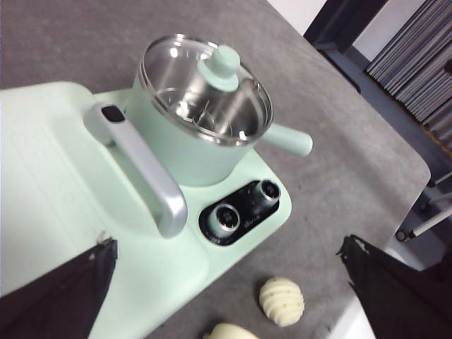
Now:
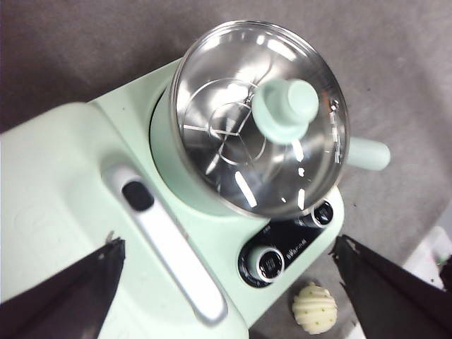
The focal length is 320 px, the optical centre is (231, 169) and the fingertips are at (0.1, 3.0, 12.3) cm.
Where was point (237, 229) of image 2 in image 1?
[198, 197]
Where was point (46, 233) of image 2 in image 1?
[34, 147]
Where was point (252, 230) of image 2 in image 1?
[210, 199]
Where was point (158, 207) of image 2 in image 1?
[128, 123]
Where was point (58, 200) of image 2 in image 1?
[47, 130]
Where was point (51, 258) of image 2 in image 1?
[36, 163]
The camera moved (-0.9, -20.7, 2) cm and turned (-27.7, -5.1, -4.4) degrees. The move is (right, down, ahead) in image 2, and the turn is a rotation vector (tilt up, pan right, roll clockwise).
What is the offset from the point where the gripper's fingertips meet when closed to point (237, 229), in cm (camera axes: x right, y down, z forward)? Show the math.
Same point in image 1: (198, 197)
Lens distortion: small
Corrected for the turn = (198, 197) rotated by (27.7, 5.1, 4.4) degrees = (230, 34)
Disparity in y = 34 − 229 = -195 px
Pixels from centre = 34 − 169 = -135 px
Depth = (focal length × move down − pixels from centre × move ahead) ÷ disparity = (320 × (-20.7) − (-135) × 2) ÷ (-195) = (-6624 − (-270)) ÷ (-195) = -6354 ÷ (-195) = 32.6 cm
Right of the camera = (x − centre x) × depth ÷ focal length = (237 − 231) × 32.6 ÷ 320 = 0.6 cm
Down from the camera = (y − centre y) × depth ÷ focal length = (229 − 169) × 32.6 ÷ 320 = 6.1 cm
Offset = (right, down, depth) − fingertips = (0.6, 6.1, 32.6) − (0.1, 3.0, 12.3) = (0.5, 3.1, 20.3) cm
Would closing now pinch that exact spot? no
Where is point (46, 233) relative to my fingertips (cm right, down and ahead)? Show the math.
Same point in image 1: (34, 147)
Lens distortion: small
Corrected for the turn = (34, 147) rotated by (27.7, 5.1, 4.4) degrees = (50, -39)
Disparity in y = -39 − 233 = -272 px
Pixels from centre = -39 − 169 = -208 px
Depth = (focal length × move down − pixels from centre × move ahead) ÷ disparity = (320 × (-20.7) − (-208) × 2) ÷ (-272) = (-6624 − (-416)) ÷ (-272) = -6208 ÷ (-272) = 22.8 cm
Right of the camera = (x − centre x) × depth ÷ focal length = (46 − 231) × 22.8 ÷ 320 = -13.2 cm
Down from the camera = (y − centre y) × depth ÷ focal length = (233 − 169) × 22.8 ÷ 320 = 4.6 cm
Offset = (right, down, depth) − fingertips = (-13.2, 4.6, 22.8) − (0.1, 3.0, 12.3) = (-13.3, 1.6, 10.5) cm
Would closing now pinch that exact spot? no
